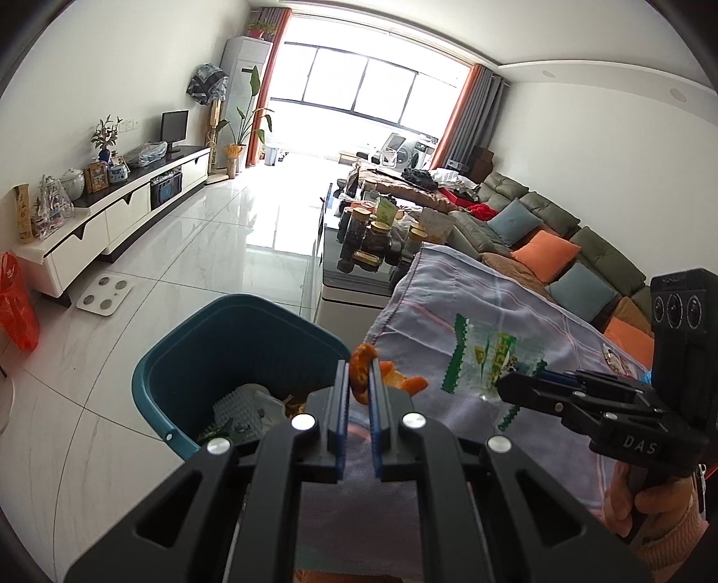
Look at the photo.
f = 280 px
**Which has the larger distance to the camera, pixel (x=200, y=172) or pixel (x=360, y=119)?**
That would be pixel (x=360, y=119).

**Pixel (x=212, y=186) nearer to the lens than pixel (x=474, y=166)? (yes/no)**
yes

**how far away is pixel (x=212, y=186) from pixel (x=267, y=223)
(in metres) Round it.**
Estimated: 1.0m.

